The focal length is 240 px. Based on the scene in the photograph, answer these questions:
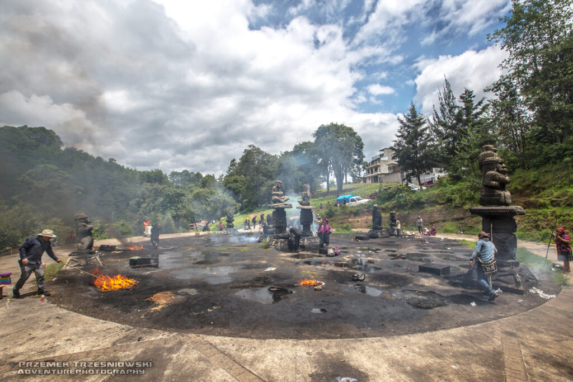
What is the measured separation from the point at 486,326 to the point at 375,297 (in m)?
2.19

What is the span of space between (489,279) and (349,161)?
45.6 meters

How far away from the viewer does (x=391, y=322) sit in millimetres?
4668

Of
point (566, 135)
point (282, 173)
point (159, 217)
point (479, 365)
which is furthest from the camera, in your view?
point (282, 173)

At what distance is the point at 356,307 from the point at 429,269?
14.8 feet

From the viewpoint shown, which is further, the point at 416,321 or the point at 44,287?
the point at 44,287

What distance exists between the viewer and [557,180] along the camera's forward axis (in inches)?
643

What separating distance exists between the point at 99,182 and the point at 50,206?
6.45m

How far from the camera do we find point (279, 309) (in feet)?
17.6

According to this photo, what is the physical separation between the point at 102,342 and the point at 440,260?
11.8 meters

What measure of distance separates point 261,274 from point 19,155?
22731 millimetres

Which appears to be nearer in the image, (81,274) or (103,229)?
(81,274)

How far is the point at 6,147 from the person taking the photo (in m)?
17.7

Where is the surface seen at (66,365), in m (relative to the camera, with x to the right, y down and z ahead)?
(-3.11, 2.47, 3.40)

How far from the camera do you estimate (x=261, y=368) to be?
10.9 feet

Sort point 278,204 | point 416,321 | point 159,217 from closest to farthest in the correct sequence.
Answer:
1. point 416,321
2. point 278,204
3. point 159,217

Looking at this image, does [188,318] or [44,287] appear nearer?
[188,318]

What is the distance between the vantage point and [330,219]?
29.4m

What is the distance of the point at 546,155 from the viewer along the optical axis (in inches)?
744

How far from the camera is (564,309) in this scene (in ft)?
16.9

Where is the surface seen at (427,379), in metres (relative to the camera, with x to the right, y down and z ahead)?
(1.80, 2.40, 3.06)

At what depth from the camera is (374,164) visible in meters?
70.2

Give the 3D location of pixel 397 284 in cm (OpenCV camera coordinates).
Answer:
(330, 279, 717)
